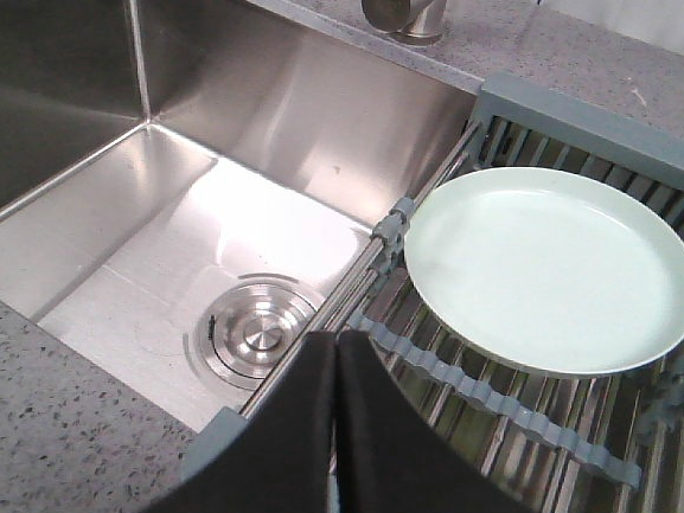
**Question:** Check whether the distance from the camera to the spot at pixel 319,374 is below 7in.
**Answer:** Yes.

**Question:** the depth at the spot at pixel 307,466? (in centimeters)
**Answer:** About 7.1cm.

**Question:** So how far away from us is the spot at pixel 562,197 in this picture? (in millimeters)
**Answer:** About 415mm.

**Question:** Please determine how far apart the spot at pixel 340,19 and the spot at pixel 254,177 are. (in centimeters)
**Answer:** About 20.8cm.

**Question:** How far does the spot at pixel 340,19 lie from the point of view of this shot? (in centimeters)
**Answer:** About 50.4cm.

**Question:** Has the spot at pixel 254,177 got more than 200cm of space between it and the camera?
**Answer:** No.

